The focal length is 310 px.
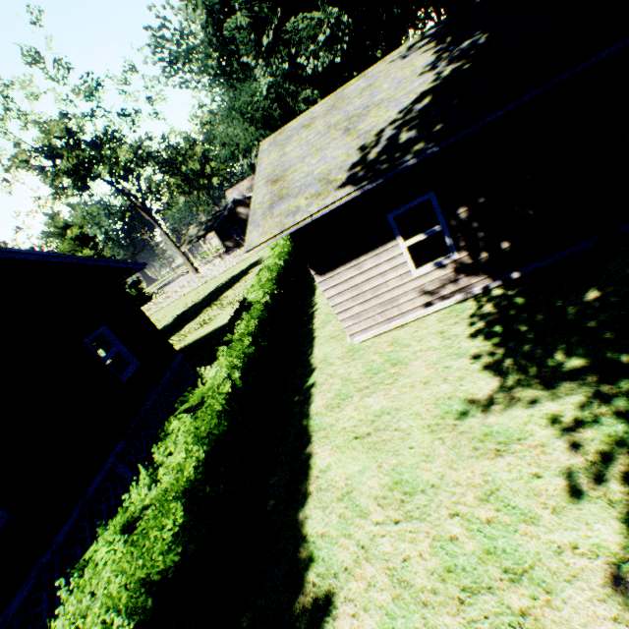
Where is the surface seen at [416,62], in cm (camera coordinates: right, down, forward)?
(256, -634, 791)

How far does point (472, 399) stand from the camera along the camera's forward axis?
16.7 ft

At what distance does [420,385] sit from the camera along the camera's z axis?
5914mm

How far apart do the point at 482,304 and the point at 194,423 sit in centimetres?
640

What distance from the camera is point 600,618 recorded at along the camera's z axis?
2.64 metres

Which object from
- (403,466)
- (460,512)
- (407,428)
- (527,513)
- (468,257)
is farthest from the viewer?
(468,257)

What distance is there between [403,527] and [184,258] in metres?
38.0

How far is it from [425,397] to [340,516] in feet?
7.86

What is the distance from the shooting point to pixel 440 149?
6141mm

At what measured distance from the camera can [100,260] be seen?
32.4ft

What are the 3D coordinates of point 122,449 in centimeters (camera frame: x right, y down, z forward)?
(-495, 348, 810)

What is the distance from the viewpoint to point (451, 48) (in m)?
7.23

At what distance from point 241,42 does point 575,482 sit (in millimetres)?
22600

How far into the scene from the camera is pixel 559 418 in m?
4.15

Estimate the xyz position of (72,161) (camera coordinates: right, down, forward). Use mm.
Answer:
(-20485, -12923, 26594)

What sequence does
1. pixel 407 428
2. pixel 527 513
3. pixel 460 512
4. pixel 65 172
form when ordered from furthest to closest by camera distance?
pixel 65 172
pixel 407 428
pixel 460 512
pixel 527 513

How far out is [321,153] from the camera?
7.26 meters

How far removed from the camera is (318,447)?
5910 millimetres

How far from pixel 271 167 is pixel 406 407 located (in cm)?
697

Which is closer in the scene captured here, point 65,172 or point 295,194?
point 295,194

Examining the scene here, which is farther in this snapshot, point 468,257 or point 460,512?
point 468,257

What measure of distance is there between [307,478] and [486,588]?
2959 mm

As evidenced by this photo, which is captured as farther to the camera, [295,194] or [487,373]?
[295,194]
